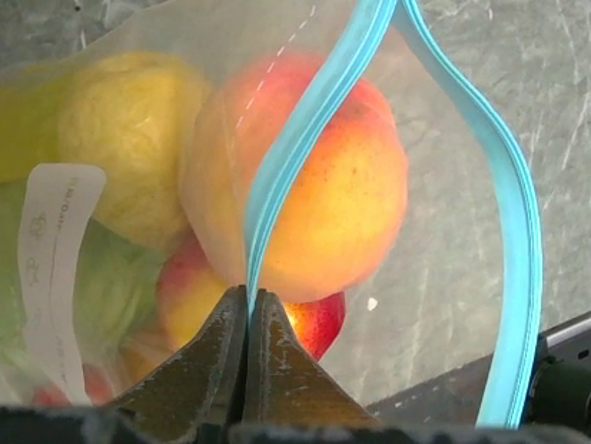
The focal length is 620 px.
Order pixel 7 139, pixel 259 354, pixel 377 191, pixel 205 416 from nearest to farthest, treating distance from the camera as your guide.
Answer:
pixel 205 416
pixel 259 354
pixel 377 191
pixel 7 139

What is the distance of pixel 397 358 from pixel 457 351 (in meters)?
0.06

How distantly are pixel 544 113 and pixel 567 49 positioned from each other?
0.227 feet

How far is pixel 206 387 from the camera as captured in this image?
3.39 inches

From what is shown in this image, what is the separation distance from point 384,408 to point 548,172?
0.864ft

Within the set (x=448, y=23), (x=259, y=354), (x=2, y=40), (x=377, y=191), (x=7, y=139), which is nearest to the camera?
(x=259, y=354)

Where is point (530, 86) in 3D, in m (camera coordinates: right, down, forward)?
(0.205, -0.118, 0.544)

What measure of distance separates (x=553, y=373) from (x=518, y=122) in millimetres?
214

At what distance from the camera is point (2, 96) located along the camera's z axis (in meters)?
0.31

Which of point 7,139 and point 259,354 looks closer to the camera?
point 259,354

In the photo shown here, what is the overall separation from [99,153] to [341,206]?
10.0 cm

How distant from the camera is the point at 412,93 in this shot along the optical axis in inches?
18.67

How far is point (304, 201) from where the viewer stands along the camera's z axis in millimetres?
176

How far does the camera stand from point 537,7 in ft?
1.80

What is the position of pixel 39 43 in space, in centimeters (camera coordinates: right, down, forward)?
(-14.1, -9.8, 33.7)

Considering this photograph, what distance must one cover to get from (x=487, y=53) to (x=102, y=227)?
397 millimetres

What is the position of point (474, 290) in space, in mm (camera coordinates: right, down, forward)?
(146, 56, 509)

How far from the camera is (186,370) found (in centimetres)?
9.3

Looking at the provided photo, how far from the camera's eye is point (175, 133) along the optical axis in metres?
0.22

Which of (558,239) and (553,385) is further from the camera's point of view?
(558,239)

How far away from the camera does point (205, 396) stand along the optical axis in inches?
3.27

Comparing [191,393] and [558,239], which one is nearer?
[191,393]

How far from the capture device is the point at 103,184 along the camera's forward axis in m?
0.22
